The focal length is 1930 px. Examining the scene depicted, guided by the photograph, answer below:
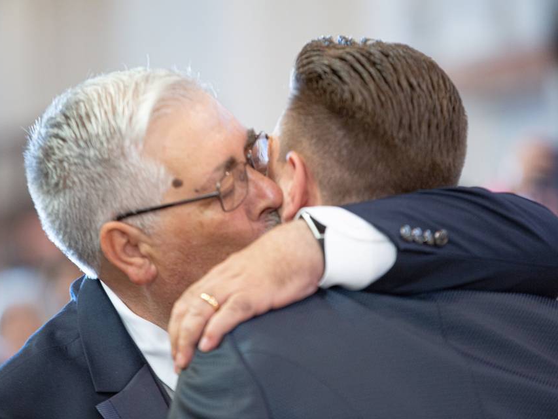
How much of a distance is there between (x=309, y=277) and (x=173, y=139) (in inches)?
42.0

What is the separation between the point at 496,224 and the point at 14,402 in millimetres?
1184

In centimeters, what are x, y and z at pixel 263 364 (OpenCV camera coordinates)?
(-2, 25, 307)

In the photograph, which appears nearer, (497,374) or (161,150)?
(497,374)

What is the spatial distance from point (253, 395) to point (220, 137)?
1.51 metres

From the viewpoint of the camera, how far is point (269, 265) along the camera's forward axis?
10.8 feet

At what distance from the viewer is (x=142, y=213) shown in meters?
4.40

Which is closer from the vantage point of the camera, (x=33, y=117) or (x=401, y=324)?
(x=401, y=324)

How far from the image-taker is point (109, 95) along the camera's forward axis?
4316mm

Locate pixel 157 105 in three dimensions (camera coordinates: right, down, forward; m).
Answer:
(-0.27, -0.23, 4.30)

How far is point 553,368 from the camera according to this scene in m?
3.46

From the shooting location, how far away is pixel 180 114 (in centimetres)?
436

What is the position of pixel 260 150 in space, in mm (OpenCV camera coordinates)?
(-44, -140, 4617)

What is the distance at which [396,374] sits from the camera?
10.4 ft

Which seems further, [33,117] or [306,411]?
[33,117]

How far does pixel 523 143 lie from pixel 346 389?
7.54 m

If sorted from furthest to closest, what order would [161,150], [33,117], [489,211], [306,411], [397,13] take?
[33,117]
[397,13]
[161,150]
[489,211]
[306,411]

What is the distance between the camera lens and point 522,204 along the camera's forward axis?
3790 millimetres

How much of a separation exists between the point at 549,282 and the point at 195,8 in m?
17.1

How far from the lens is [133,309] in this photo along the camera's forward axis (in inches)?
184

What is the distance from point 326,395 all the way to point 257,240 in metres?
0.44

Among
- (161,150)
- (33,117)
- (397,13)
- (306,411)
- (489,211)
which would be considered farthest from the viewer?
(33,117)

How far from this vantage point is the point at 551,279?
3.70 meters
